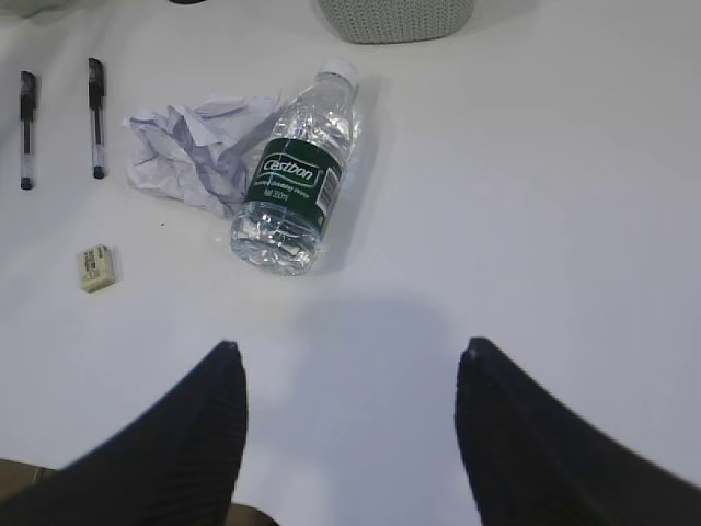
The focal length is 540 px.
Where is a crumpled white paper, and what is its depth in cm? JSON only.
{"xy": [192, 148], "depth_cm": 36.1}
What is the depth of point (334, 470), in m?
0.33
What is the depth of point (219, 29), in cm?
53.4
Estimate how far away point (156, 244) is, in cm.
42.8
